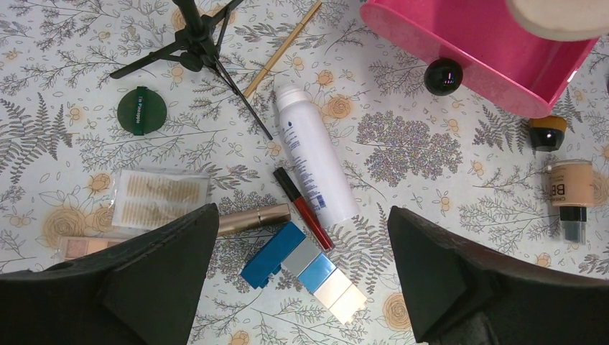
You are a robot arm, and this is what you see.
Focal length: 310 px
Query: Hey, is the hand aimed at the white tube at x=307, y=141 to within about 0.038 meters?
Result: no
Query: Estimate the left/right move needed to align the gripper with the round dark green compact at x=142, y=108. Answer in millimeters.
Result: 174 millimeters to the left to line up with the round dark green compact at x=142, y=108.
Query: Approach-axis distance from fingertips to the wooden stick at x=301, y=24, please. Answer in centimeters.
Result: About 29.8 centimeters.
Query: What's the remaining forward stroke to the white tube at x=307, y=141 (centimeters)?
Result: 14.4 centimeters from the fingertips.
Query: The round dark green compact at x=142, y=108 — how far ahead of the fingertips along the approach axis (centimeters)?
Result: I'd say 18.6 centimeters.
